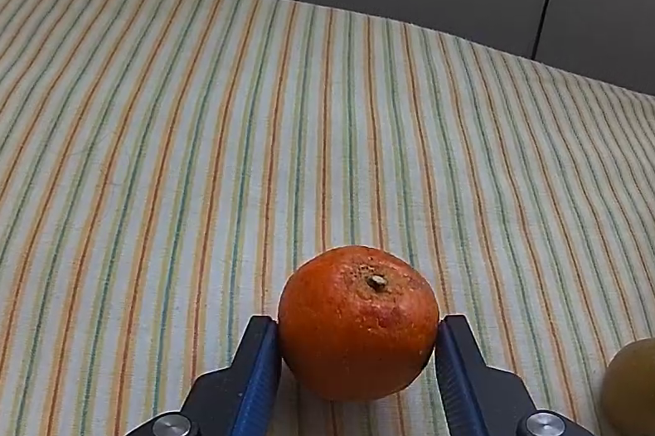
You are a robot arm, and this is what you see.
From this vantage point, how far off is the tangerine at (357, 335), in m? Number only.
0.106

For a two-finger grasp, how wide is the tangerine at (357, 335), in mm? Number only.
37

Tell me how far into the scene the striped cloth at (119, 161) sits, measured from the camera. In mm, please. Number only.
158

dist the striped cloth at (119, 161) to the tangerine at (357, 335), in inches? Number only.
4.1

